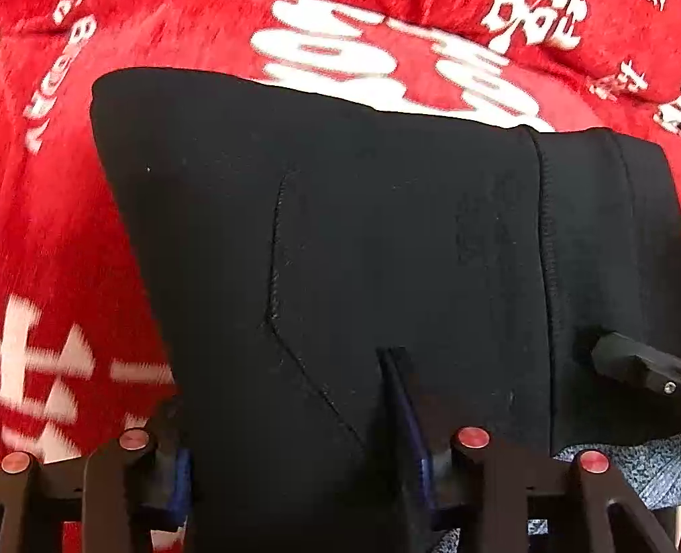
**Question:** Could you tell me how far apart the black pants at (x=368, y=250) and the spot at (x=169, y=37) really are?
**Answer:** Around 11.6 inches.

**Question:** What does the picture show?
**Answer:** A folded black garment with visible seams lies on red fabric with white lettering and patterns, with dark gripper parts in the foreground.

**Question:** I'm checking: the spot at (x=121, y=475) further than 1 inch from the camera? Answer yes or no.
**Answer:** Yes.

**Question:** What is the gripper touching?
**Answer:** The black fabric

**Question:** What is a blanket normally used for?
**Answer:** It is normally used to keep someone warm, such as in bed.

